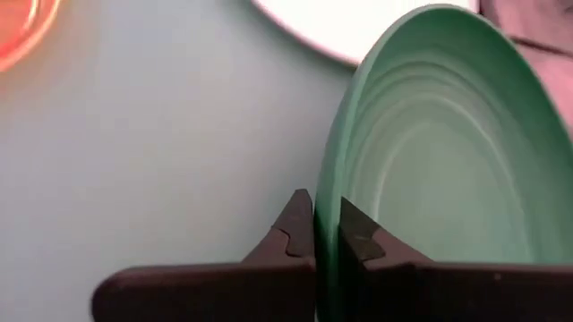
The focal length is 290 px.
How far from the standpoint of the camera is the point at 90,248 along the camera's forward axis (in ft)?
0.45

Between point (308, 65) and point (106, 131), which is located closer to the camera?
point (106, 131)

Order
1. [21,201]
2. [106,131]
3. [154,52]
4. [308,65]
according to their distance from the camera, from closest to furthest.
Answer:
[21,201]
[106,131]
[154,52]
[308,65]

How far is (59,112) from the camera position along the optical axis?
0.15 meters

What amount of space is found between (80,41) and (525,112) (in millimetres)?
284

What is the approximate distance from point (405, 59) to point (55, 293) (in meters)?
0.20

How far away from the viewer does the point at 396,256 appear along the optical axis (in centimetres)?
6.1

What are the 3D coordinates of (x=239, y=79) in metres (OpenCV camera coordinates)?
(-0.030, -0.055, 0.194)

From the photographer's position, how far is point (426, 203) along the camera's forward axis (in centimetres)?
15.3

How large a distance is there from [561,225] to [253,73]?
22.5 centimetres

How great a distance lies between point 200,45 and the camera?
0.634 ft

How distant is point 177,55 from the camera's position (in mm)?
186

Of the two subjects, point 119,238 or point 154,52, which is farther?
point 154,52

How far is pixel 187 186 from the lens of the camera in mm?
162

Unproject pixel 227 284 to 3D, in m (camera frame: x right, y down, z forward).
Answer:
(-0.007, 0.015, 0.035)

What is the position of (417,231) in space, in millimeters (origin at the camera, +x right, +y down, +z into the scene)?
(67, 35, 146)

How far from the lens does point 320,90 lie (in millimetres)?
213

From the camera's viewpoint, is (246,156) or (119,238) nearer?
(119,238)

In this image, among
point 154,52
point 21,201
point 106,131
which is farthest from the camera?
point 154,52

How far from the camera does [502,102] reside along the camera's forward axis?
0.19 meters

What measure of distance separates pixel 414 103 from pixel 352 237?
0.12 meters

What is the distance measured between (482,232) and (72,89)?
0.25 meters

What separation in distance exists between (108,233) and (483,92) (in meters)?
0.23
